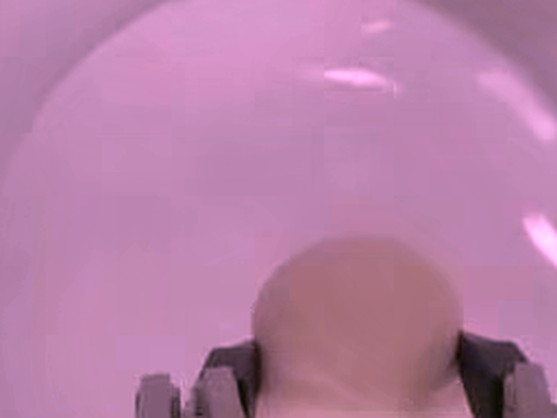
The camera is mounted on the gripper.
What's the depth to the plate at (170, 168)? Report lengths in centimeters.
about 34.7 cm
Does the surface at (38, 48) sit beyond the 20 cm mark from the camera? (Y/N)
Y
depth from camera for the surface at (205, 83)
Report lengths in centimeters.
about 34.2 cm
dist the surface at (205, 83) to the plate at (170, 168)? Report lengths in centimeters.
about 4.4 cm
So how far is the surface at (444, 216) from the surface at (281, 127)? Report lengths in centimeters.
about 9.9 cm
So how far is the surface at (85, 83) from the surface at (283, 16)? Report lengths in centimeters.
about 9.6 cm
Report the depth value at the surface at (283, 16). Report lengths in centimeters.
about 34.0 cm
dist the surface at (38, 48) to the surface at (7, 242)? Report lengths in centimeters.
about 9.1 cm
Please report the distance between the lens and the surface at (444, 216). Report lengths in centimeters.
about 37.5 cm
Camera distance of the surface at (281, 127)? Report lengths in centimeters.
about 35.6 cm
